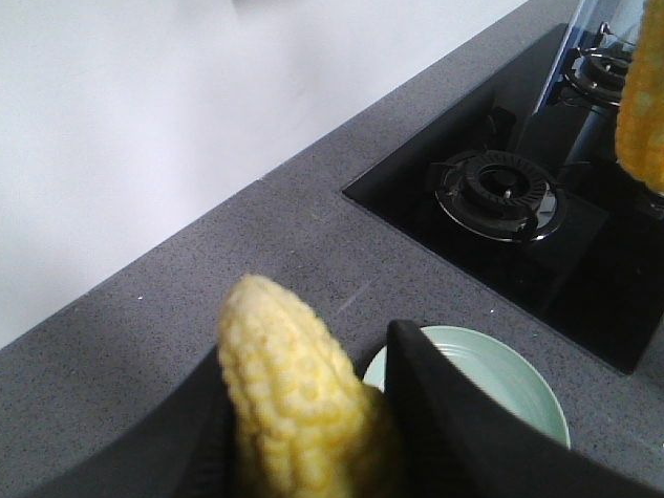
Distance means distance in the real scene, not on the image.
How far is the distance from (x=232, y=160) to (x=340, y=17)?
24.3 centimetres

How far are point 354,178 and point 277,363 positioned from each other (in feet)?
2.220

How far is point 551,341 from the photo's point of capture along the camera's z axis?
0.598 m

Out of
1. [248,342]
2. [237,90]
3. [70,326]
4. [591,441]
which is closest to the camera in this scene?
[248,342]

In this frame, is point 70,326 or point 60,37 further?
point 70,326

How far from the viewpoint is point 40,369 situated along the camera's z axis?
536 millimetres

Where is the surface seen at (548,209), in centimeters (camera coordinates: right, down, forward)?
(29.2, -5.4, 71.1)

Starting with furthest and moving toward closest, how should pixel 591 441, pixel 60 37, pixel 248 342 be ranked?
pixel 591 441 > pixel 60 37 > pixel 248 342

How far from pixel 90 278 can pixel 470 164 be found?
516 millimetres

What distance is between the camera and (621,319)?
62.0cm

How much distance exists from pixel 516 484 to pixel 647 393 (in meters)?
0.602

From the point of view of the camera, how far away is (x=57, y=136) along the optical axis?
0.460 metres

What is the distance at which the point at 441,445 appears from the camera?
7.4 centimetres

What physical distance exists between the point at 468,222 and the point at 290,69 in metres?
0.310

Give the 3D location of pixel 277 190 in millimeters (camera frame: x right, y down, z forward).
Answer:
(-77, -84, 731)

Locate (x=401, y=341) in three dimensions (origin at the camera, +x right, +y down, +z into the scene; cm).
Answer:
(1.4, 1.8, 10.4)

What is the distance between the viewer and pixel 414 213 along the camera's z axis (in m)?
0.712

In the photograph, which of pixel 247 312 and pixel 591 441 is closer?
pixel 247 312

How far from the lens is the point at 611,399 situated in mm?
556

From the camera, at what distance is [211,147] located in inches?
24.76

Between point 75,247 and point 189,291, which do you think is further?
point 189,291

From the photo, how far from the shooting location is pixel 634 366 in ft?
1.904

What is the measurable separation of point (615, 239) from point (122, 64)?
0.634 meters
